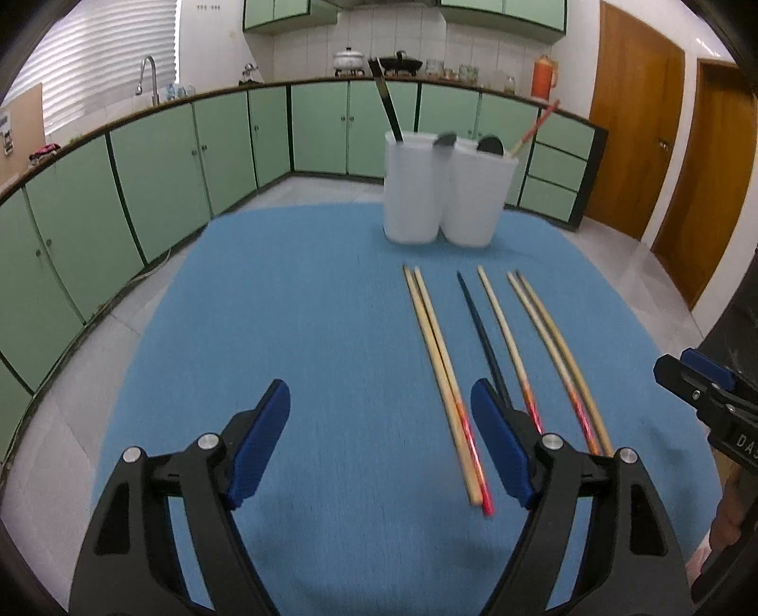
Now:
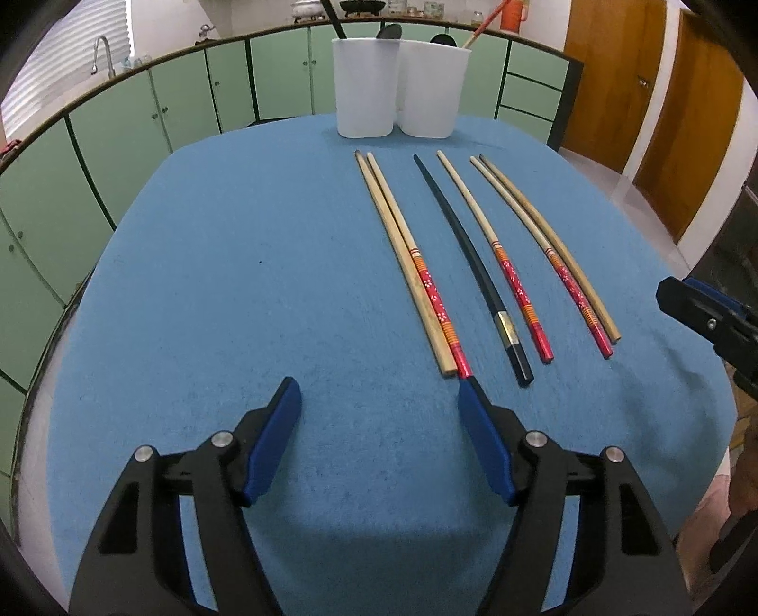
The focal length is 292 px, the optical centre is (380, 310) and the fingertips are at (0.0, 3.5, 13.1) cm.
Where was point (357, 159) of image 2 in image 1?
[405, 275]
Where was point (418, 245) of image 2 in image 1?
[459, 383]
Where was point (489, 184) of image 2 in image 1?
[523, 309]
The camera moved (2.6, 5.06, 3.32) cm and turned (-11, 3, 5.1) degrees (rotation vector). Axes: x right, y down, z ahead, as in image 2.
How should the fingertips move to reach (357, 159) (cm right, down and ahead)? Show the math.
Match in image 1: (405, 275)
Lens distortion: too large to triangulate
Depth ≈ 25.3 cm
Right of the camera ≈ -2.2 cm
Down from the camera ≈ -14.5 cm
Offset = (right, down, depth) - fingertips = (-2.2, -14.5, 25.3) - (0.0, 3.5, 13.1) = (-2.2, -18.0, 12.2) cm
Between the fingers? no
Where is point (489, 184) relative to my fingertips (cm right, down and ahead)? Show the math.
Match in image 1: (523, 309)
Lens distortion: too large to triangulate
Depth ≈ 24.1 cm
Right of the camera ≈ 10.2 cm
Down from the camera ≈ -11.8 cm
Offset = (right, down, depth) - fingertips = (10.2, -11.8, 24.1) - (0.0, 3.5, 13.1) = (10.2, -15.3, 11.0) cm
Between the fingers? no
